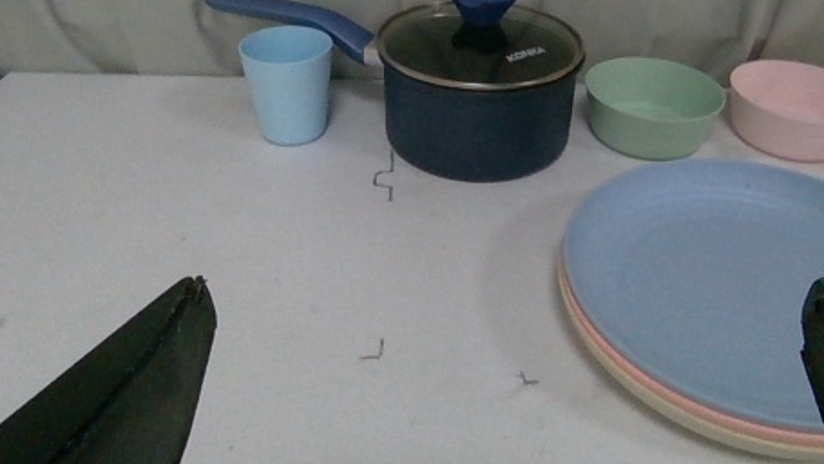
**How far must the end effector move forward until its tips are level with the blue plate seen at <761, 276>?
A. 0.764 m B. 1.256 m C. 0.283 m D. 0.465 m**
C. 0.283 m

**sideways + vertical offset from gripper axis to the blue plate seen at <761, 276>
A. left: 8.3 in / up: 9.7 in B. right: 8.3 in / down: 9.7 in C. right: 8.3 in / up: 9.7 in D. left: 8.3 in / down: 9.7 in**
B. right: 8.3 in / down: 9.7 in

